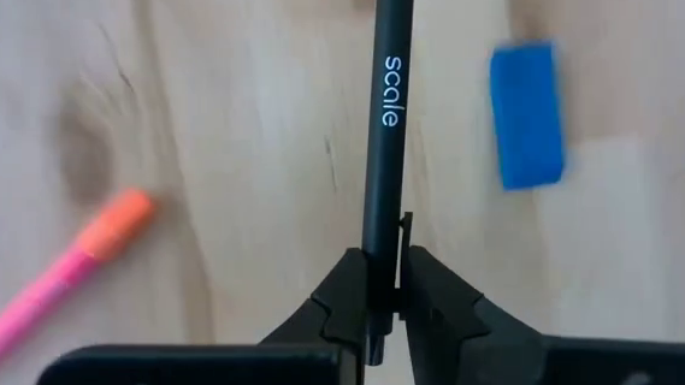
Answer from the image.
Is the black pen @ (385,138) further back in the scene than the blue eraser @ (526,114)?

nope

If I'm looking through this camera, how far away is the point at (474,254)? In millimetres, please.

139 millimetres

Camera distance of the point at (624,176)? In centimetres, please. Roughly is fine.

14 centimetres

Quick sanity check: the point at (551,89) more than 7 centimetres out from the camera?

yep

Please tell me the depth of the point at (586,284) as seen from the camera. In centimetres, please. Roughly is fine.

14 centimetres

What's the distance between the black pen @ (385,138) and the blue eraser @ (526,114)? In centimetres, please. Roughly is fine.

7 centimetres

